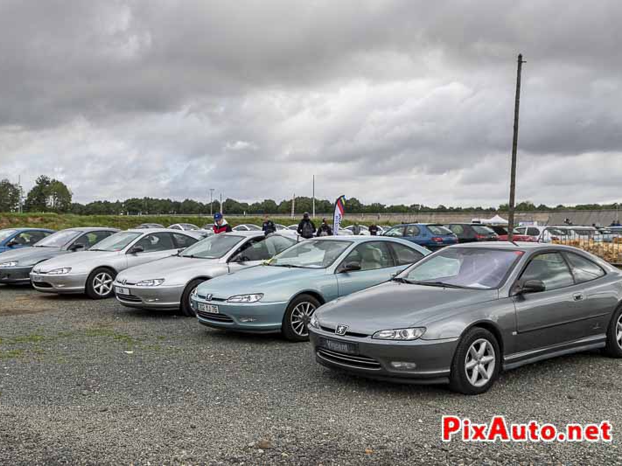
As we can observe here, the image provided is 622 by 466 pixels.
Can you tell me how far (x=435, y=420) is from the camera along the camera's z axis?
16.1 ft

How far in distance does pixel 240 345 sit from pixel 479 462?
4326mm

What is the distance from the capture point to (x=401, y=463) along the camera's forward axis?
4017 mm

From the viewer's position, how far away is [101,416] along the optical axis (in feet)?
16.2

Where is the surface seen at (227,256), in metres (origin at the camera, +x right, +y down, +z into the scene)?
(-1.46, 0.41, 10.61)

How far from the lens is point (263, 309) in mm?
7792

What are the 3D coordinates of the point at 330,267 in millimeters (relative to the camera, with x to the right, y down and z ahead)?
(270, 480, 8508)

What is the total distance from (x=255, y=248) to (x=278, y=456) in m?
6.79

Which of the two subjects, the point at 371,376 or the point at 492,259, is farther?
the point at 492,259

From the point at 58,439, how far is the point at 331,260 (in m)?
4.85

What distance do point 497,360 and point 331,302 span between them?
1760 mm

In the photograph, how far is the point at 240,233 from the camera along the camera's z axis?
1132cm

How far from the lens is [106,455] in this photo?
4134mm

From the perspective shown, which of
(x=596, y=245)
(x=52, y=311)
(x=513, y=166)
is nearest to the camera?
(x=52, y=311)

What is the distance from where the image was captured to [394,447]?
4302mm

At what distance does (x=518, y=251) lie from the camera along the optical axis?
6528 mm

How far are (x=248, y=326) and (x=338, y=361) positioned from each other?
2.37m

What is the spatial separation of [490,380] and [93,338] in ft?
17.7

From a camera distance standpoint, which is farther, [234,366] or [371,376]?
[234,366]

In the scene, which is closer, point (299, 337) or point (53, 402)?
point (53, 402)

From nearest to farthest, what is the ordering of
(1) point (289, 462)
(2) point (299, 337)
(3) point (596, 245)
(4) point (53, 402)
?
(1) point (289, 462), (4) point (53, 402), (2) point (299, 337), (3) point (596, 245)

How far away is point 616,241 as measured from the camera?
19693 millimetres

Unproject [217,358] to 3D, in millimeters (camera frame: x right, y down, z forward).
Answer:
(-1100, 1471, 7122)
